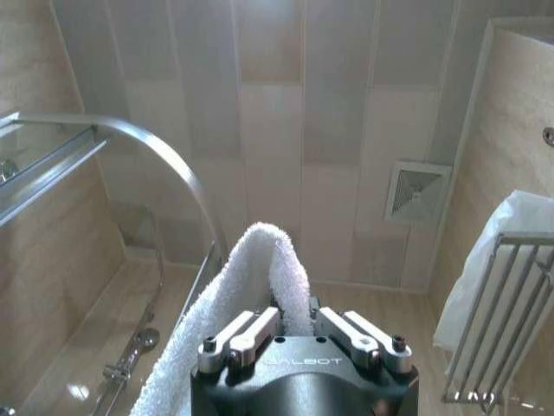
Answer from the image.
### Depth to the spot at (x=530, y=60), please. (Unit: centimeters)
91 cm

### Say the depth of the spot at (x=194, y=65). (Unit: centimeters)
136 cm

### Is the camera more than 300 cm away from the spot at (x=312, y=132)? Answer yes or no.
no

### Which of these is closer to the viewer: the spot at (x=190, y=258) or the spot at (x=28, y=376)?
the spot at (x=28, y=376)

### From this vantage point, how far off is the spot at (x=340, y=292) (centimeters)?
171 cm

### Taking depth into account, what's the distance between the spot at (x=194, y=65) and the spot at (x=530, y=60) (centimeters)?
132 cm

